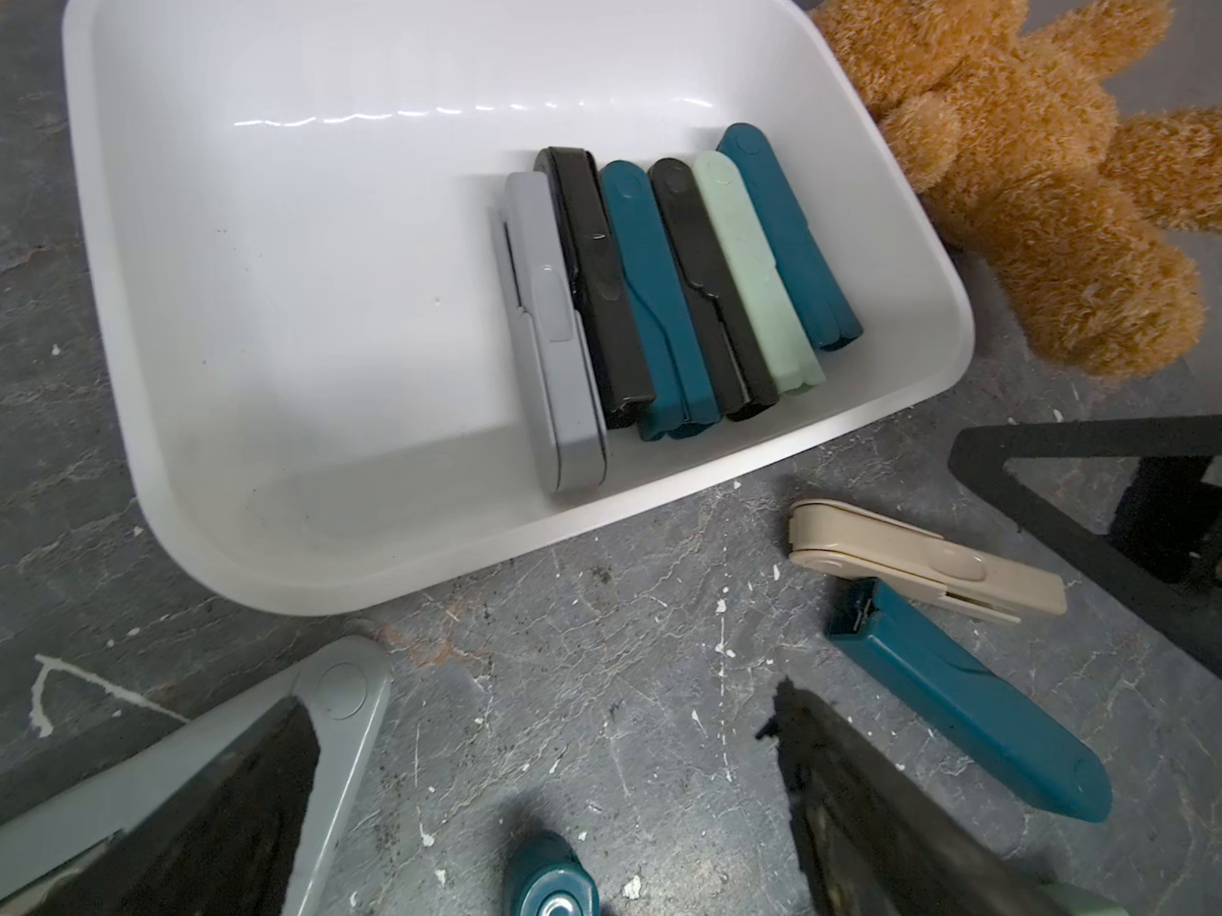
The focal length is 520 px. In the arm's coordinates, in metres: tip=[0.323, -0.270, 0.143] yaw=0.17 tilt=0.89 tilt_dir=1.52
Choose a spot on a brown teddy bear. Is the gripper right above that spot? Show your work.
Brown teddy bear: pixel (1047, 185)
Spot straight below the gripper: (466, 702)
Error right in the picture ~ 0.318 m
Error up in the picture ~ 0.257 m
Picture right, in the arm's axes = (cos(yaw), sin(yaw)) = (cos(0.17), sin(0.17)) = (0.986, 0.169)
Picture up, in the arm's axes = (-sin(yaw), cos(yaw)) = (-0.169, 0.986)
Move = error right * picture right + error up * picture up = 0.318 * (0.986, 0.169) + 0.257 * (-0.169, 0.986) = (0.270, 0.307) m
Goal = tip + move = (0.323, -0.270) + (0.270, 0.307) = (0.593, 0.037) m
Length of the move = sqrt(0.270**2 + 0.307**2) = 0.409 m
Lined up (within 0.02 m)? 0.409 >= 0.02, so no
